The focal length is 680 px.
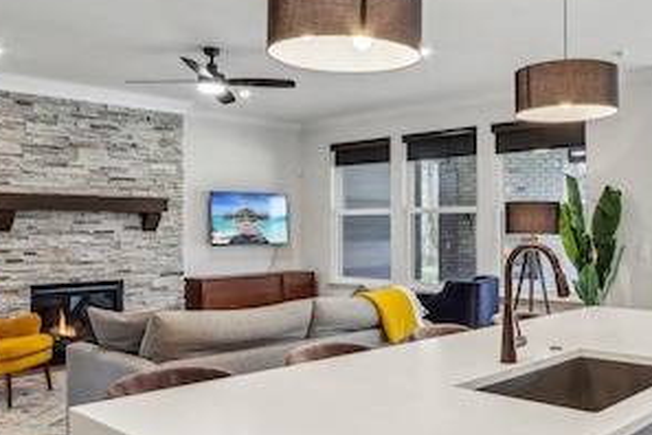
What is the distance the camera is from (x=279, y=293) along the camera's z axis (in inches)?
339

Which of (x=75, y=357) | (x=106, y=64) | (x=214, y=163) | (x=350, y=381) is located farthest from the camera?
(x=214, y=163)

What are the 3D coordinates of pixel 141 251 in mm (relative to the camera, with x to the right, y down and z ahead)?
(-1857, 352, 7393)

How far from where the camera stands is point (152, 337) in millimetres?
3542

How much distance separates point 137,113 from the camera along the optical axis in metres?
7.39

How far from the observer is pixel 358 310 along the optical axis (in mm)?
4148

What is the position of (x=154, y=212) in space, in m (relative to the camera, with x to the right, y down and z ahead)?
(-1.71, -0.06, 7.32)

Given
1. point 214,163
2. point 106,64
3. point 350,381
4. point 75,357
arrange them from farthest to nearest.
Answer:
1. point 214,163
2. point 106,64
3. point 75,357
4. point 350,381

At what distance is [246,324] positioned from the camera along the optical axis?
12.0 feet

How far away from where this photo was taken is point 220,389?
1.94 meters

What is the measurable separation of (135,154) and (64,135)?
2.28 feet

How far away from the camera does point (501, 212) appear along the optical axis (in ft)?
22.7

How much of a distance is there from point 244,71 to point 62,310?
287 cm

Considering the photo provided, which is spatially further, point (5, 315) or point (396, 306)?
point (5, 315)

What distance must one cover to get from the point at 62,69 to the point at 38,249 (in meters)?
1.68

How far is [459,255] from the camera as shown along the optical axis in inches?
292

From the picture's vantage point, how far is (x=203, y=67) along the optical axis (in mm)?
5893

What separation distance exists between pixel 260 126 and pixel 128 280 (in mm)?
2653

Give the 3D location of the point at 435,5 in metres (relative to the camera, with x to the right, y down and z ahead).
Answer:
(0.68, -1.30, 4.14)

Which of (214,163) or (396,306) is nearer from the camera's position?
(396,306)

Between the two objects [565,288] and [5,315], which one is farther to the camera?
[5,315]

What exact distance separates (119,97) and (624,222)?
5044mm

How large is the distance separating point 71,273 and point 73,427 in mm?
5528
